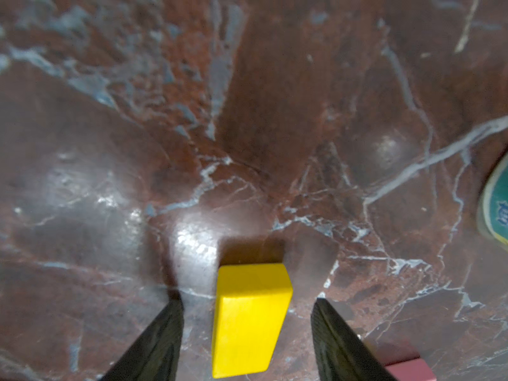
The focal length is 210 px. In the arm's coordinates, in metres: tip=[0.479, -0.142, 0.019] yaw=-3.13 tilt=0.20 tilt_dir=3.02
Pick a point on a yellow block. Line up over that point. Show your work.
Yellow block: at (254, 287)
Where the gripper would land: (248, 310)
Gap right in the image ≈ 0.001 m
Gap up in the image ≈ 0.020 m
Image right, in the arm's axes = (cos(yaw), sin(yaw)) = (cos(-3.13), sin(-3.13)) = (-1.000, -0.012)
Image up, in the arm's axes = (-sin(yaw), cos(yaw)) = (0.012, -1.000)
Move = gap right · image right + gap up · image up = 0.001 · (-1.000, -0.012) + 0.020 · (0.012, -1.000) = (-0.001, -0.020) m
New position = tip + move = (0.479, -0.142) + (-0.001, -0.020) = (0.478, -0.162) m
Distance to move = √((-0.001)² + (-0.020)²) = 0.02002 m
Lined up before the move (within 0.02 m)? 0.02002 ≥ 0.02, so no
